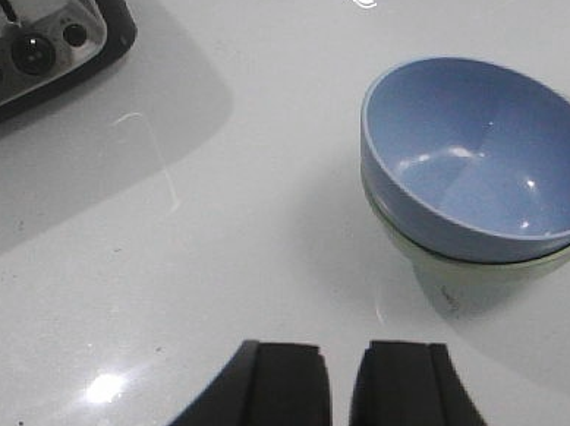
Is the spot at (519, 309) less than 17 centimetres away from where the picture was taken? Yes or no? no
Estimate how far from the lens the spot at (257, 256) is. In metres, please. 0.429 metres
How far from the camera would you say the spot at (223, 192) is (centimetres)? 46.2 centimetres
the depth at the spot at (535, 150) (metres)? 0.407 metres
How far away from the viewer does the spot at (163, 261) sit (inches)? 17.2 inches
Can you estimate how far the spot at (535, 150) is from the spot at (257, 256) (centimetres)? 17.4 centimetres
